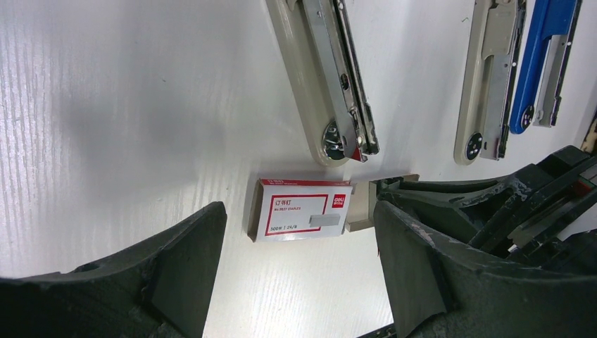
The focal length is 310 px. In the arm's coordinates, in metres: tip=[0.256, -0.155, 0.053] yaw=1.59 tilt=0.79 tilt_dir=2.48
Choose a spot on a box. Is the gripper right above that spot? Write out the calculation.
Box: at (299, 208)
Where the gripper would land: (268, 187)
Gap right in the image ≈ 0.022 m
Gap up in the image ≈ -0.018 m
Image right, in the arm's axes = (cos(yaw), sin(yaw)) = (cos(1.59), sin(1.59)) = (-0.019, 1.000)
Image up, in the arm's axes = (-sin(yaw), cos(yaw)) = (-1.000, -0.019)
Move = gap right × image right + gap up × image up = 0.022 × (-0.019, 1.000) + (-0.018) × (-1.000, -0.019) = (0.018, 0.022) m
New position = tip + move = (0.256, -0.155) + (0.018, 0.022) = (0.274, -0.133) m
Distance to move = √(0.018² + 0.022²) = 0.028 m
Lined up (within 0.02 m)? 0.028 ≥ 0.02, so no
